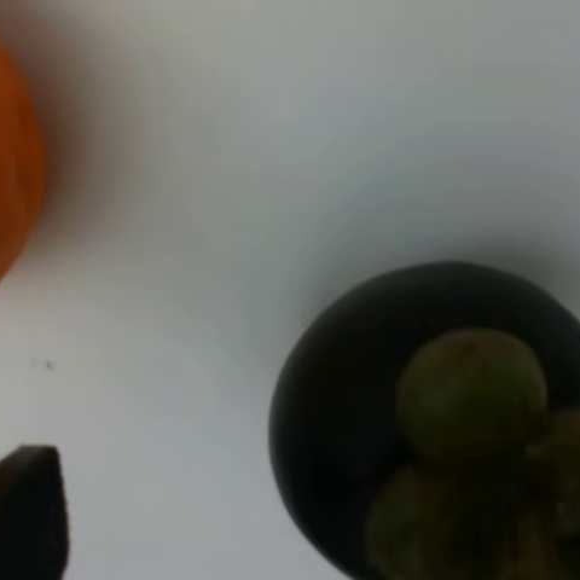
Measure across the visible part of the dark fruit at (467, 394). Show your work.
Physical span: about 2.5 cm
Edge pixels: (396, 419), (541, 369)
Span in pixels = sqrt((541 - 396)^2 + (419 - 369)^2) = 153 px
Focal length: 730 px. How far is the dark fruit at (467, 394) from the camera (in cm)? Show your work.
Depth = focal length * physical span / span in pixels = 730 * 2.5 / 153 = 11.9 cm
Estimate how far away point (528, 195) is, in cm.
15.8
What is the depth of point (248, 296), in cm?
17.0
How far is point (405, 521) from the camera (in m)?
0.113
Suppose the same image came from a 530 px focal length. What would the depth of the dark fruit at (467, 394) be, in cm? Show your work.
Depth = focal length * physical span / span in pixels = 530 * 2.5 / 153 = 8.7 cm
